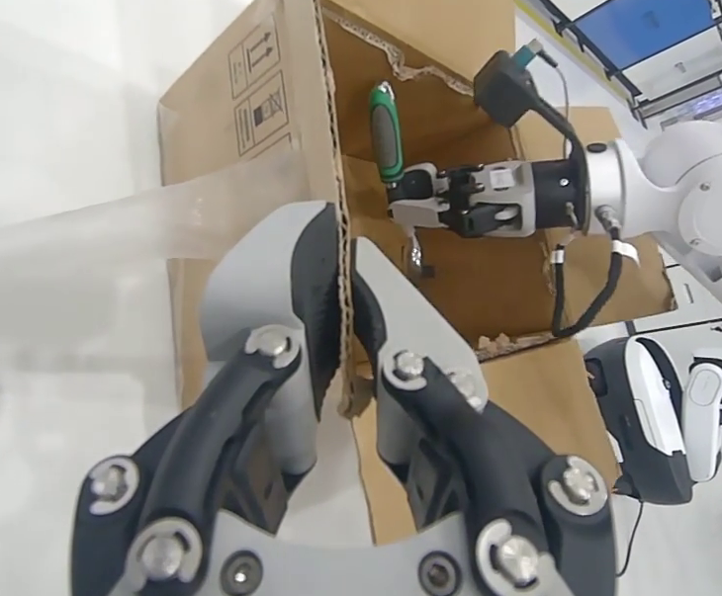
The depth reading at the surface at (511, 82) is 30 cm.
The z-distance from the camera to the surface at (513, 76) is 30 cm.
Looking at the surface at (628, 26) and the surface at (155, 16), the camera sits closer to the surface at (155, 16).
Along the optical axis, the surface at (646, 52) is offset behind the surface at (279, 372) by 423 cm.
